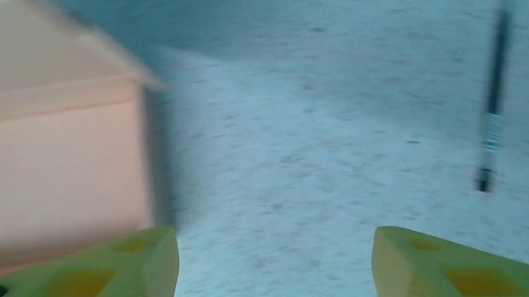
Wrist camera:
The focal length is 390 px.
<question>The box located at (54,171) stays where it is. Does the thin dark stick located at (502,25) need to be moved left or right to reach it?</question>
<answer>left</answer>
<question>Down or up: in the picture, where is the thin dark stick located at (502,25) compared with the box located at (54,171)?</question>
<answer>up</answer>
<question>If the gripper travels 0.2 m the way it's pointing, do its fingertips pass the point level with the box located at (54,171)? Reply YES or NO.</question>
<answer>YES</answer>
